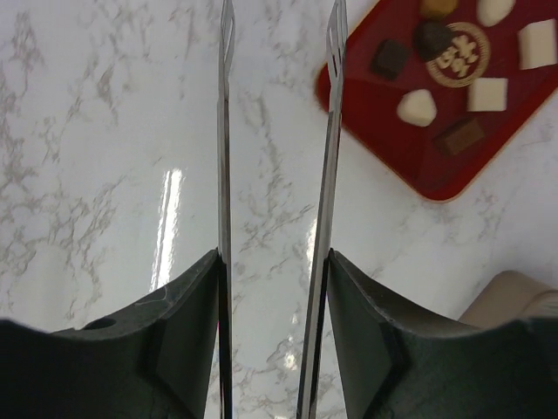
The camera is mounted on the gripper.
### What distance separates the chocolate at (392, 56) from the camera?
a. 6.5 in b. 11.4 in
b

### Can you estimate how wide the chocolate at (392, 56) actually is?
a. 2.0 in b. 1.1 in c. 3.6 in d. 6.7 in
b

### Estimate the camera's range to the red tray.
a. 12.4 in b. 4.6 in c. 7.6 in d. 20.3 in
a

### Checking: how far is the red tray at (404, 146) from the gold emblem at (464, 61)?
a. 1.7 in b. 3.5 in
b

